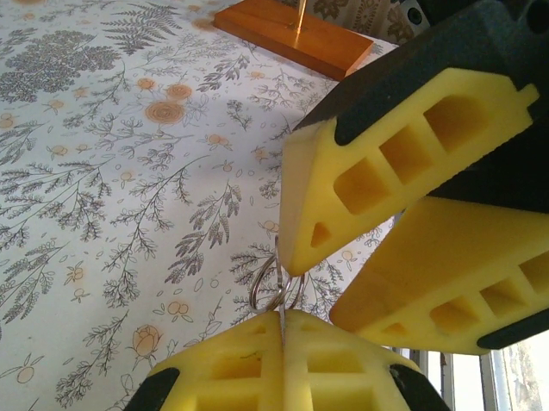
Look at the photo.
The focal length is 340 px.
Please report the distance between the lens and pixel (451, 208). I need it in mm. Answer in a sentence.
It's roughly 107 millimetres from the lens.

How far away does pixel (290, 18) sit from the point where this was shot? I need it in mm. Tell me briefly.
513 millimetres, roughly.

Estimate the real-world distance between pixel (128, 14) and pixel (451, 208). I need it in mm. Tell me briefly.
roughly 534 millimetres

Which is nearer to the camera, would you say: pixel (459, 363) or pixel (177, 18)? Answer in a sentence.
The nearer one is pixel (459, 363).

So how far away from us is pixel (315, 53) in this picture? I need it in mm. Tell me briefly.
About 456 millimetres from the camera.

